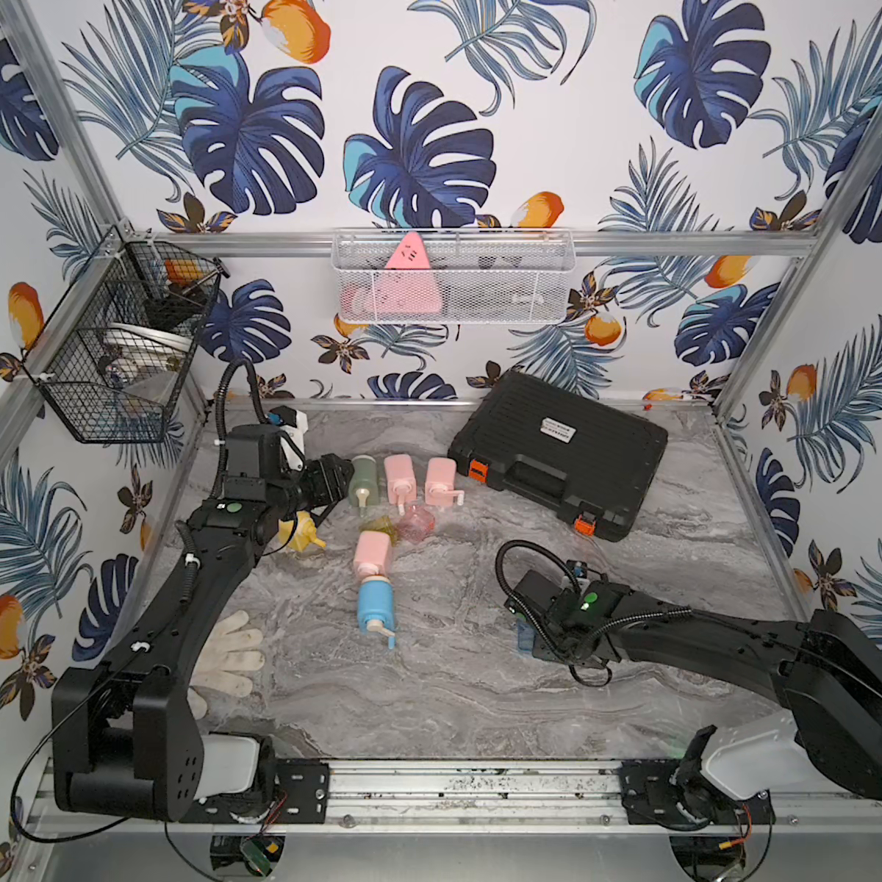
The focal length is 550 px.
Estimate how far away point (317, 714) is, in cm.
83.0
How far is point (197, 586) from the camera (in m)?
0.51
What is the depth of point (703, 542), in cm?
102.5
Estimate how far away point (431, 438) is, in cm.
118.7
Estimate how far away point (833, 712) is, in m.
0.43
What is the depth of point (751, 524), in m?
1.08
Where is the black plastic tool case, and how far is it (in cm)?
(611, 463), 104.9 cm
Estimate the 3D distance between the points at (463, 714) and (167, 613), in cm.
51.4
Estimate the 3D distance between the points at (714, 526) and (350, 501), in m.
0.70
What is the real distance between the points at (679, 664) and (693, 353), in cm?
83.5
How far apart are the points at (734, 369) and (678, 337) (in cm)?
15.5
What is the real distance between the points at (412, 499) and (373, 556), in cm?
18.2
